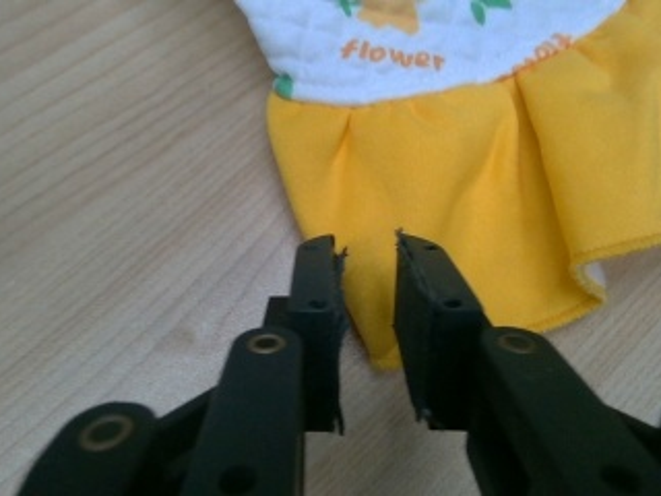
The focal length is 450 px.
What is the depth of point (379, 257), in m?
0.104
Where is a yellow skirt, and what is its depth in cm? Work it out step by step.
Location: (562, 166)
Opposite edges: (514, 72), (577, 314)
Size in the image = sqrt((577 - 514)^2 + (314 - 72)^2) = 250 px
True size: about 7.6 cm
Depth = focal length * true size / size in the image = 450 * 7.6 / 250 = 13.7 cm
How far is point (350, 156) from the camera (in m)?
0.119
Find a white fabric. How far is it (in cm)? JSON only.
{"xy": [354, 63], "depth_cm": 13.6}
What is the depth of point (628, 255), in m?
0.132
